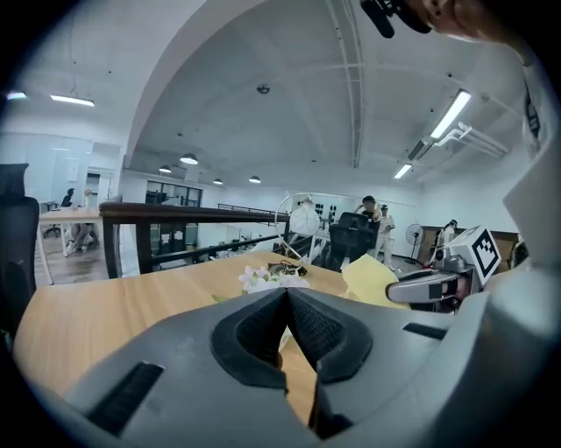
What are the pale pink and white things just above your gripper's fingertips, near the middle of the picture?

Flowers

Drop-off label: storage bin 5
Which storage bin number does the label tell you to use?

Bin 5

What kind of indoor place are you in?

Office

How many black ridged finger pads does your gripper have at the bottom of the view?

Two

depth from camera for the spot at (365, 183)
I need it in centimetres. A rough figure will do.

471

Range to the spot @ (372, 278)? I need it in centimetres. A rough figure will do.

16

